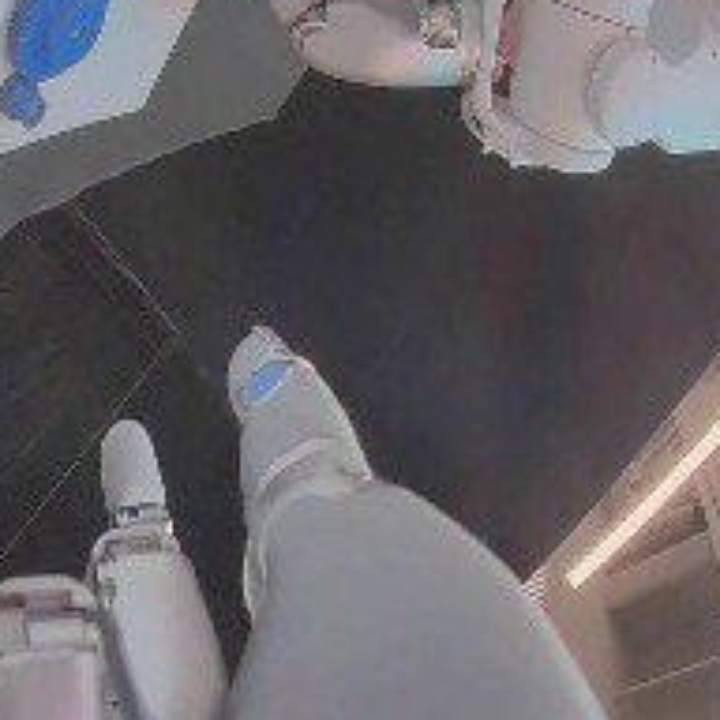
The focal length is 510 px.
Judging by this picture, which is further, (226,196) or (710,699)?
(710,699)

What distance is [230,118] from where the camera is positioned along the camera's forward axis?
0.64 metres

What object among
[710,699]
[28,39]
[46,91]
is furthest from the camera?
[710,699]

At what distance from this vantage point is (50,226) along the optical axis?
910mm

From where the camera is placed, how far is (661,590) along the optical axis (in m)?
2.74

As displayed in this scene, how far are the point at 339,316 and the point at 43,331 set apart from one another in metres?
0.60

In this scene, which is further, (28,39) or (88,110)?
(88,110)

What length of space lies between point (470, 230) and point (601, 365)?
1.409 feet

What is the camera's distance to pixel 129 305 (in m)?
1.00

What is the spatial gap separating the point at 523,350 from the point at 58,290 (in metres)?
1.00

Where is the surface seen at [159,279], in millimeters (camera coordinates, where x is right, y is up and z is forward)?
(-415, 151, 1033)

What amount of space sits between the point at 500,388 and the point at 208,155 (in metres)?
0.75

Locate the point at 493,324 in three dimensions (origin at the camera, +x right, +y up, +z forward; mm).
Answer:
(298, 71, 1151)

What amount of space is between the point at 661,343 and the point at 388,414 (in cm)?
73.2

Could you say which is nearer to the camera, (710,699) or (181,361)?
(181,361)

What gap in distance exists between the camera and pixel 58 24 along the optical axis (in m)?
0.21

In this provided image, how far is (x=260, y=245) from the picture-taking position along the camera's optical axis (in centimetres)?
105.1

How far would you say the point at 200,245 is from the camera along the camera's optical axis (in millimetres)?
1032

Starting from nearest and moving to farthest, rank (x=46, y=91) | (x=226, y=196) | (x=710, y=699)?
(x=46, y=91)
(x=226, y=196)
(x=710, y=699)

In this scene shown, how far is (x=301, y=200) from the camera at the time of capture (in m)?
1.04

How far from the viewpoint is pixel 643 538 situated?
9.136 feet

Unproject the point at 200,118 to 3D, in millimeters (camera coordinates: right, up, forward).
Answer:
(-168, 227, 550)

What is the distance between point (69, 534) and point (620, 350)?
1254 millimetres
